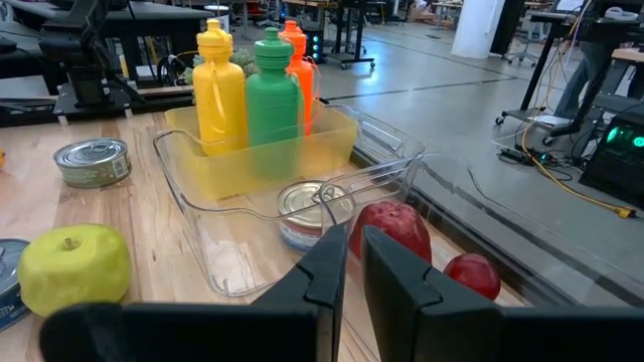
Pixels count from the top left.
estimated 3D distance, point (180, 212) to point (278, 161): 5.5 in
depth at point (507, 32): 230.1 in
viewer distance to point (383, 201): 11.4 in
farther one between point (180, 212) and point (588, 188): point (588, 188)
